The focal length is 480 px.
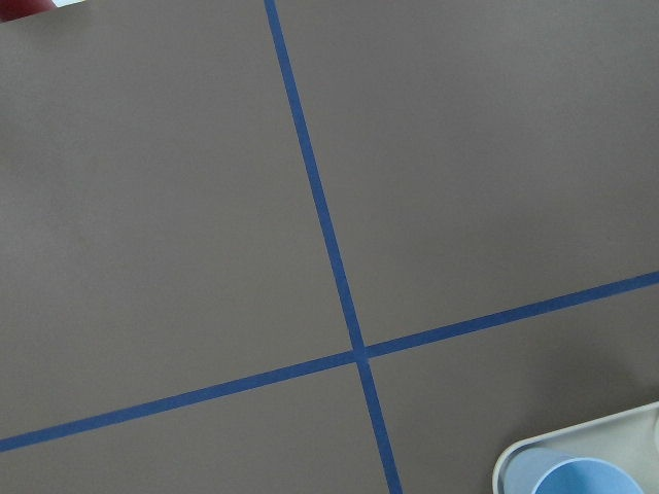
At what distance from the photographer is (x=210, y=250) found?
1.347ft

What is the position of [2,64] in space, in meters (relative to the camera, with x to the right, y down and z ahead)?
(-0.312, -0.177, 0.453)

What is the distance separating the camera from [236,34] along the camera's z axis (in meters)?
0.446

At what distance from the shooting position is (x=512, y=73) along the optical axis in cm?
42.5

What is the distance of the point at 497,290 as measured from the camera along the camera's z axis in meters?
0.392

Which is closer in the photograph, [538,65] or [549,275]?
[549,275]

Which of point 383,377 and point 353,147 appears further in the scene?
point 353,147

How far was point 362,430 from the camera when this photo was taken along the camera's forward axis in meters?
0.378

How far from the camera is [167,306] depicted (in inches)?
15.91

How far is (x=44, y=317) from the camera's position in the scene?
0.408 meters

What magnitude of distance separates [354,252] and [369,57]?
0.594 ft

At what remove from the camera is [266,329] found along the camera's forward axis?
0.396m

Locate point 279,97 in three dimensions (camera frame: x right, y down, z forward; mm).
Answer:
(-46, -138, 433)

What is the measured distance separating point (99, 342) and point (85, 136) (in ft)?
0.611

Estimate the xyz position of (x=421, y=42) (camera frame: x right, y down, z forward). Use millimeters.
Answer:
(83, -188, 435)

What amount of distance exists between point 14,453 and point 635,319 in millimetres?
515

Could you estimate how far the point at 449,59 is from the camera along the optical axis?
43.1cm

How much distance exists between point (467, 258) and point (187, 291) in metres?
0.237

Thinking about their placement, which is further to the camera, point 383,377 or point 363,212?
point 363,212

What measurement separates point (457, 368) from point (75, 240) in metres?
0.342

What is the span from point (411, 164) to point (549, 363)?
0.649ft
